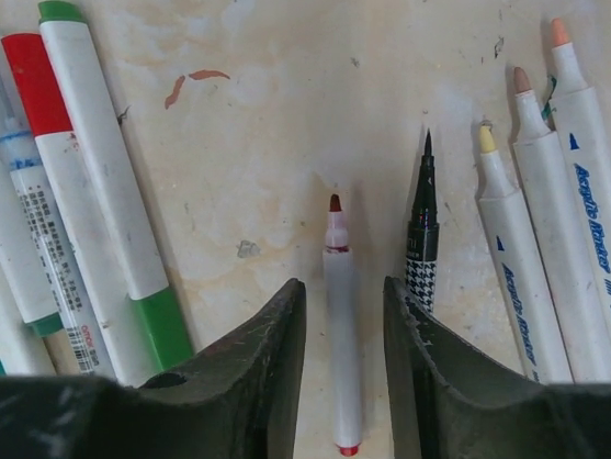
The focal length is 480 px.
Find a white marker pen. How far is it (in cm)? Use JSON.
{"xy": [501, 202], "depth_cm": 13.5}
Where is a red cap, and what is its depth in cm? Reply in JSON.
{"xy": [23, 44], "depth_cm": 13.9}
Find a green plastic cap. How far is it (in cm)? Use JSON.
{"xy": [58, 11], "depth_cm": 13.7}
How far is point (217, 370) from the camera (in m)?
0.080
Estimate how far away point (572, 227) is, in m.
0.135
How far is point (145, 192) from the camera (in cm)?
15.4
